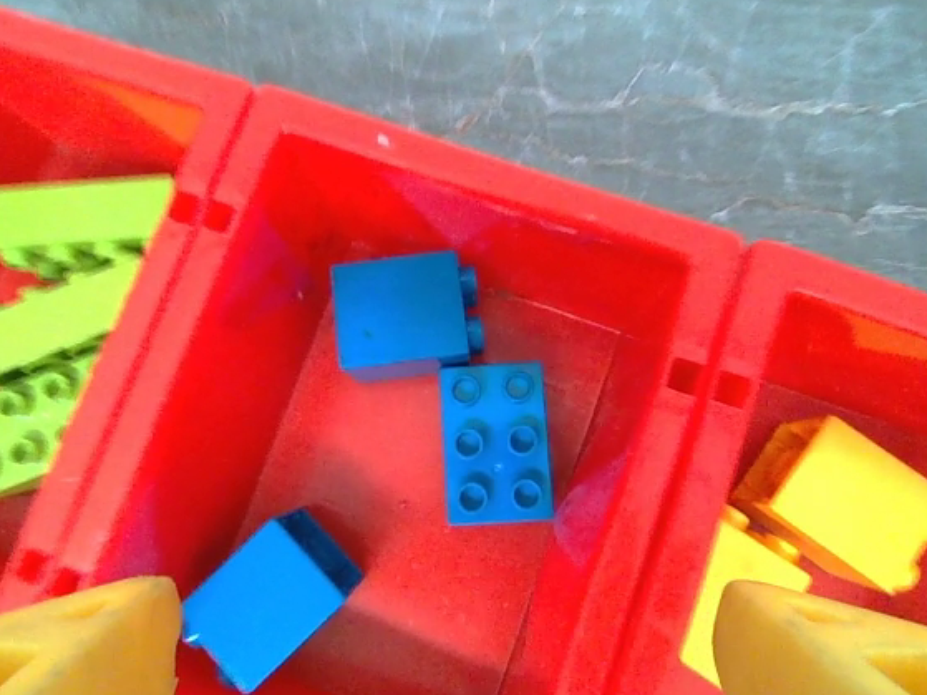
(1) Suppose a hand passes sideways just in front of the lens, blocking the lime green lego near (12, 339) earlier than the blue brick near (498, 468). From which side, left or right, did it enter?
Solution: left
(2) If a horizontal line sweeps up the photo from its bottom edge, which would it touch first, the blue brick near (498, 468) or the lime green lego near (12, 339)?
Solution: the blue brick
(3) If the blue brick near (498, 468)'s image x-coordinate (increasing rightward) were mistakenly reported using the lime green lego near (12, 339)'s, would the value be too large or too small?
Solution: too small
